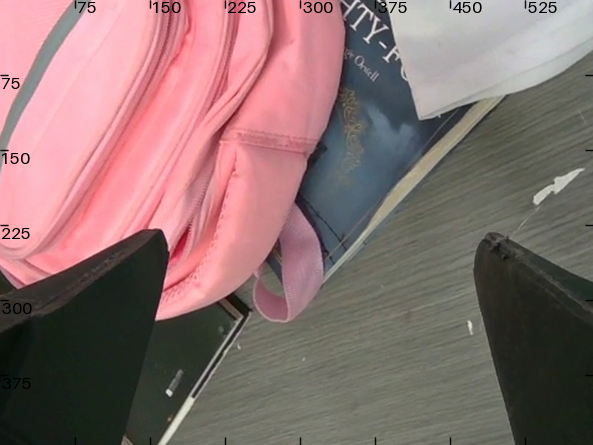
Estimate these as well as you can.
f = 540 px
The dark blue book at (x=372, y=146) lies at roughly 11 in from the camera.
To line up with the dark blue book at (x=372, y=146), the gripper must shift right.
